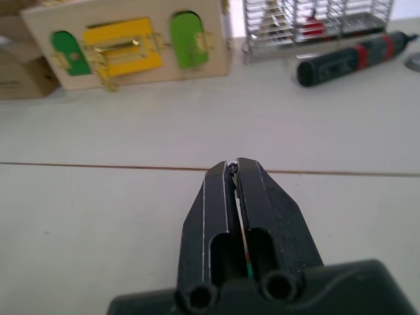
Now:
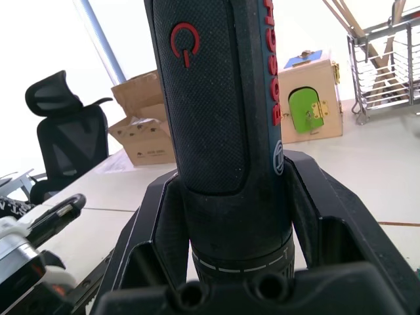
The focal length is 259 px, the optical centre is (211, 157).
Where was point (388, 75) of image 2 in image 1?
[276, 9]
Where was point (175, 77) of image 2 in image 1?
moved
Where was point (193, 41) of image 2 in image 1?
moved
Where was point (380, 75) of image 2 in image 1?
[269, 8]
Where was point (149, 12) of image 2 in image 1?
moved
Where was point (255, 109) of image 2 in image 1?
moved
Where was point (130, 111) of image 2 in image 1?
out of view
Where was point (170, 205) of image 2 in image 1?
on the gripper
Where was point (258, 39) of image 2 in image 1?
moved
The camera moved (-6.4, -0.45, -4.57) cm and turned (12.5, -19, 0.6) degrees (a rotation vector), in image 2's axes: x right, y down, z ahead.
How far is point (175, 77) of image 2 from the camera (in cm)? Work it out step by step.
Same point in image 1: it moved, so can't triangulate
Depth ≈ 6.8 cm
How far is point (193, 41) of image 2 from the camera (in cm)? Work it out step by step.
Same point in image 1: it moved, so can't triangulate
Depth ≈ 6.3 cm
